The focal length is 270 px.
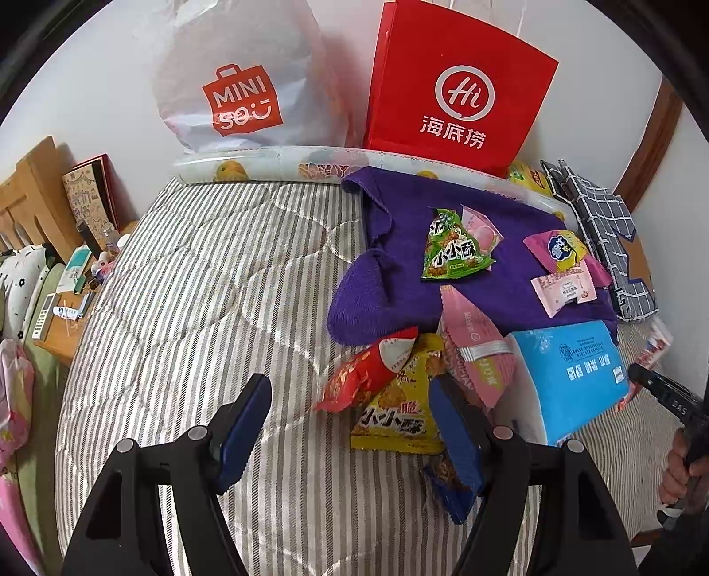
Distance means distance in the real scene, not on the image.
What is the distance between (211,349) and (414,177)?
29.0 centimetres

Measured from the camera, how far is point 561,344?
160 mm

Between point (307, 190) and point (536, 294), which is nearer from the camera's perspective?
point (536, 294)

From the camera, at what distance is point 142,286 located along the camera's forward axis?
211 millimetres

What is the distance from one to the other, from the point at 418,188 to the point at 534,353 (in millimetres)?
238

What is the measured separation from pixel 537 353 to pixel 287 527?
20.2cm

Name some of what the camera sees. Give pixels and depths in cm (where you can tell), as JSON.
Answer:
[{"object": "yellow packet", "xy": [394, 412], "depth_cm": 15.5}, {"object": "red paper bag", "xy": [456, 84], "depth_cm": 24.0}, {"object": "white Miniso bag", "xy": [239, 84]}, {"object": "green packet", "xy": [452, 252], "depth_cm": 22.7}, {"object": "red packet", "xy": [363, 376], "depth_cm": 15.0}, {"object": "purple towel", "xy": [399, 265], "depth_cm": 25.4}]

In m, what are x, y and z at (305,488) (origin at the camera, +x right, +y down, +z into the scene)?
(-0.029, 0.116, 0.145)

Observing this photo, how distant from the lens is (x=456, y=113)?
0.903 feet

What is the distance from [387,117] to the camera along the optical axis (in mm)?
295

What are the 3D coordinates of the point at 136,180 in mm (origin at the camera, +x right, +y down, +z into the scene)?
(-484, -287, 424)

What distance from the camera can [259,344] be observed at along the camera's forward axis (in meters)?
0.199

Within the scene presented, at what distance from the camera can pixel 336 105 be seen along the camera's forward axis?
284 mm

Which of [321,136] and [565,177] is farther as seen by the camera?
[565,177]

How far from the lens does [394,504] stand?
0.474 feet

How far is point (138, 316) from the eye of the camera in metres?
0.194

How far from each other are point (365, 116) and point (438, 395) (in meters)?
0.424

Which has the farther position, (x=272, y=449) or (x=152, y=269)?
(x=152, y=269)
